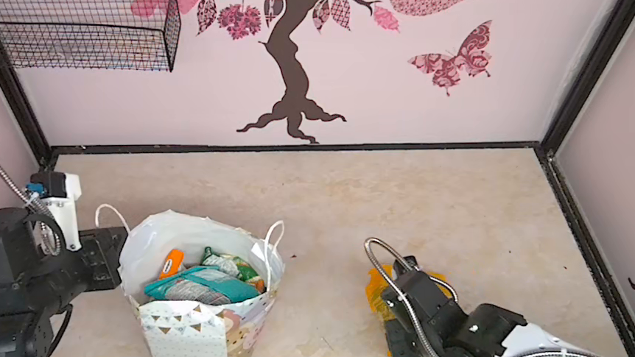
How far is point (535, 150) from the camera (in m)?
1.250
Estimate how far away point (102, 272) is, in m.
0.606
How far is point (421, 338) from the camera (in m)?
0.633
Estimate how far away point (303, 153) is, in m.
1.235
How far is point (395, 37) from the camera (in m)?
1.079
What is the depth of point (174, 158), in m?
1.227
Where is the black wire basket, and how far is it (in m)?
(18, 24), 1.228 m
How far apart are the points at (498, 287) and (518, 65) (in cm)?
48.7
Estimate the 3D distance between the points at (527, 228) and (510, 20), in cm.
42.2
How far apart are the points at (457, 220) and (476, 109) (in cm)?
28.1
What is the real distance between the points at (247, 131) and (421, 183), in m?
0.409
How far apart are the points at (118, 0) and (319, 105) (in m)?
0.481
